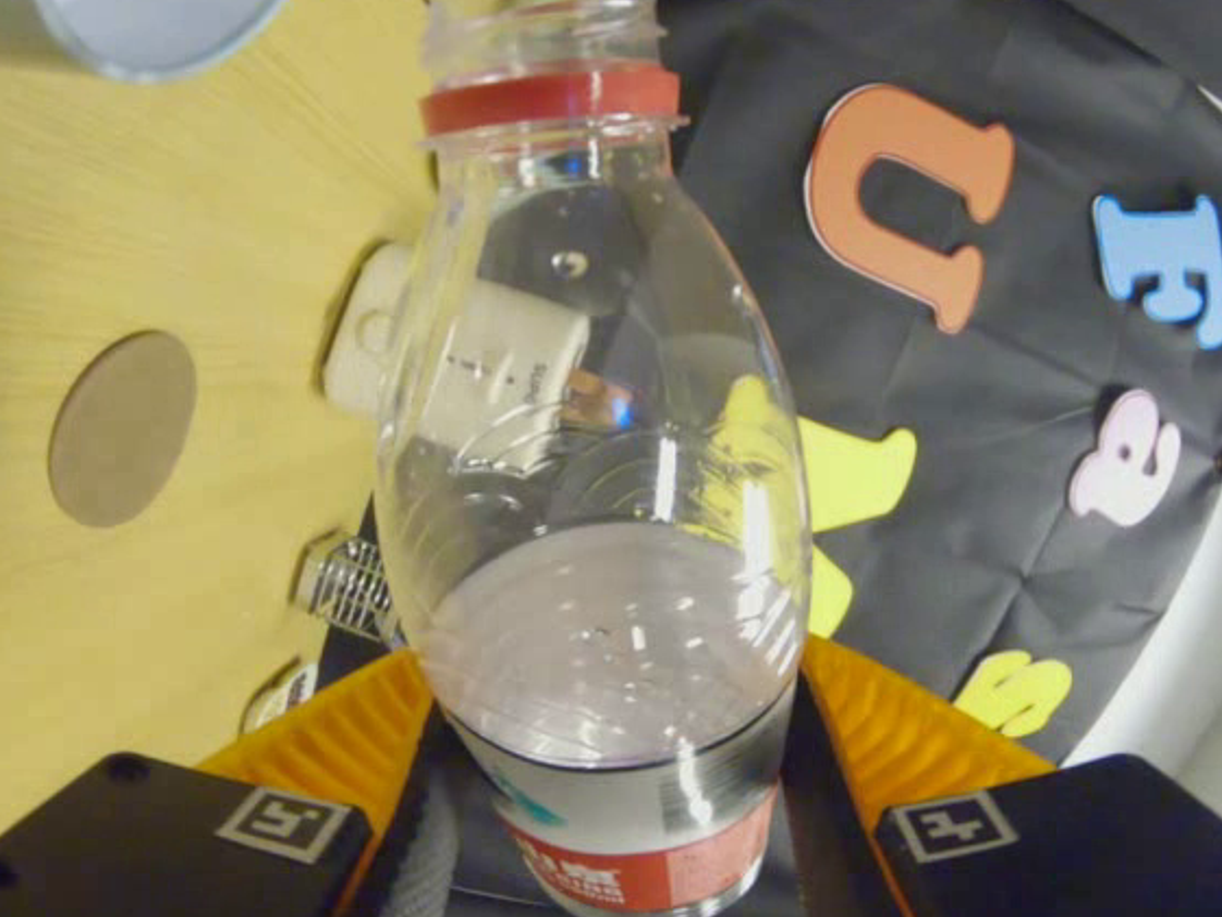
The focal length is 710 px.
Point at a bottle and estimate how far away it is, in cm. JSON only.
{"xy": [589, 499], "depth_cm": 8.3}
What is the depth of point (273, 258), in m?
0.40
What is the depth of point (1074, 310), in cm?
90.9
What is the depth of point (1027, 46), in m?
0.84
